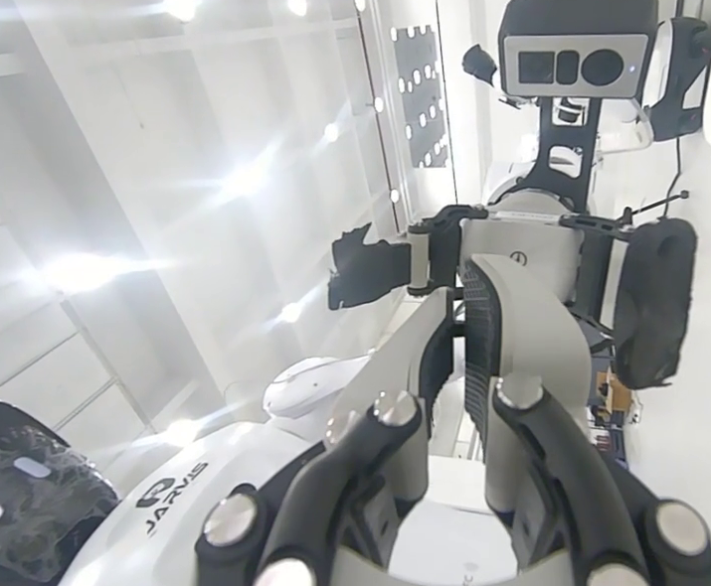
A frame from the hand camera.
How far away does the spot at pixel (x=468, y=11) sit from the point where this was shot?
581.2 centimeters.
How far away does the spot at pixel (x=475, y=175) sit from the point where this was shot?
687.8 centimeters.
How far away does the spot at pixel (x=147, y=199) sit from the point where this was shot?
401.2 centimeters.
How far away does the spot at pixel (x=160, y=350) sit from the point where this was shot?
468.8 centimeters.
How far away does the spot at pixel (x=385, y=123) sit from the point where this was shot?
682.4 centimeters.
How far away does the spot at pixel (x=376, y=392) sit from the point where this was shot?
10.9 centimeters.
